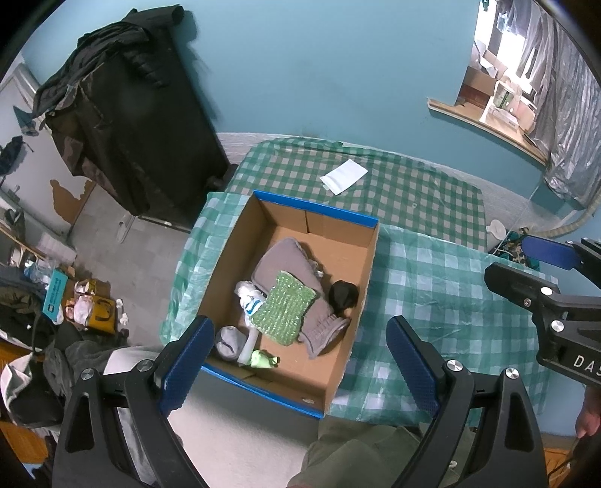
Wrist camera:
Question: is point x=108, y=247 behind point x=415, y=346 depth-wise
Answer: yes

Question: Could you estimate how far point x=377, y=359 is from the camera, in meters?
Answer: Somewhere near 0.361 metres.

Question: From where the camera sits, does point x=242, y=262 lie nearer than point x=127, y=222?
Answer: yes

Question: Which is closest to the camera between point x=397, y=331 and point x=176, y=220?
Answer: point x=397, y=331

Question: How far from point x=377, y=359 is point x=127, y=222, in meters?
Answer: Around 1.870 metres, point to point.

